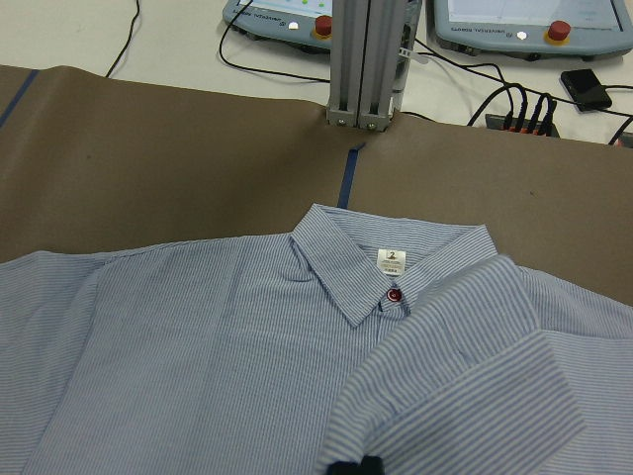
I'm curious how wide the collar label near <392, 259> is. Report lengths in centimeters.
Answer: roughly 2.6 centimeters
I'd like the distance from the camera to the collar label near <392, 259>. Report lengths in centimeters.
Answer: roughly 42.5 centimeters
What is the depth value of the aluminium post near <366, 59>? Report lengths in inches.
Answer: roughly 16.6 inches
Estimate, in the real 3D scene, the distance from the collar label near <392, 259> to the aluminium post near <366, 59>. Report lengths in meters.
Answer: roughly 0.186 meters
